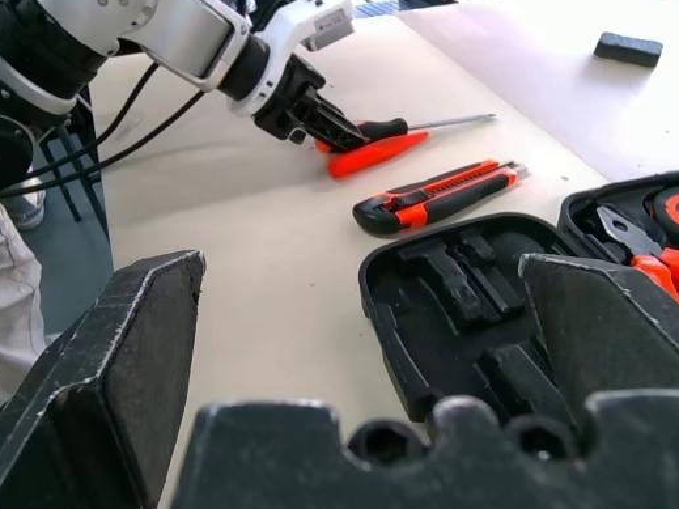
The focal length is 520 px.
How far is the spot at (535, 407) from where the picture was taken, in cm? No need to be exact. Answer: 25 cm
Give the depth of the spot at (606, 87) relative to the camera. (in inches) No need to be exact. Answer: 20 in
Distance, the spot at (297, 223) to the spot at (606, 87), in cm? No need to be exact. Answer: 36 cm
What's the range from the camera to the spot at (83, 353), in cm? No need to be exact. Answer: 6 cm
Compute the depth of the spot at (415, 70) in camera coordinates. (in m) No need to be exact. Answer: 0.53 m
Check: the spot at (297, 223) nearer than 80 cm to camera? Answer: yes
